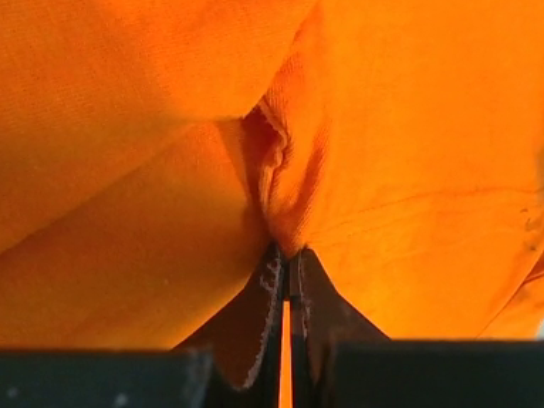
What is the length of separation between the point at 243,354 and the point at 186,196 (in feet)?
0.16

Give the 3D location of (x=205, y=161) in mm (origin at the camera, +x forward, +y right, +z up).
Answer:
(117, -14, 9)

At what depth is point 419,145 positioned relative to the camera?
169 millimetres

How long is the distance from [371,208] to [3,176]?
0.339ft

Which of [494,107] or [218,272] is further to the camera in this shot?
[494,107]

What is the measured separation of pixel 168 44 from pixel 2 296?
0.174ft

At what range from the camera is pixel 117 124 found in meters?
0.10

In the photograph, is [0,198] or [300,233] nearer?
[0,198]

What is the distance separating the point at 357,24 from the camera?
5.14 inches

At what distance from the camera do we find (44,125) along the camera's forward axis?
0.298 ft

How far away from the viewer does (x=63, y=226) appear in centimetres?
10.2

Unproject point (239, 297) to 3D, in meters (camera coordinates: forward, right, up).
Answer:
(0.105, -0.006, -0.017)

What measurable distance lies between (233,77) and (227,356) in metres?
0.05

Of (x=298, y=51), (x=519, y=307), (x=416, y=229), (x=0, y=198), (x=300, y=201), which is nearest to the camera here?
(x=0, y=198)

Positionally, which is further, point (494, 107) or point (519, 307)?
point (519, 307)

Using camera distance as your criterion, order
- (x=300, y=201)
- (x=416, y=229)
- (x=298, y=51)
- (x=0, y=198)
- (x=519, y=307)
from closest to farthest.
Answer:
(x=0, y=198)
(x=298, y=51)
(x=300, y=201)
(x=416, y=229)
(x=519, y=307)

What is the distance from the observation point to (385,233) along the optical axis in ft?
0.58

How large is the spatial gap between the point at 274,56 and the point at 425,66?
64mm

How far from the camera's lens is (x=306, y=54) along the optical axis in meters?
0.12

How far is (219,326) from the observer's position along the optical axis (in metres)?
0.09

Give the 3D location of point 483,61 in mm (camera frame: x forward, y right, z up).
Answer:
(173, 68, 46)

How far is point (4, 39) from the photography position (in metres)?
0.08

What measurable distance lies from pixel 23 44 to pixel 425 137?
0.391 ft
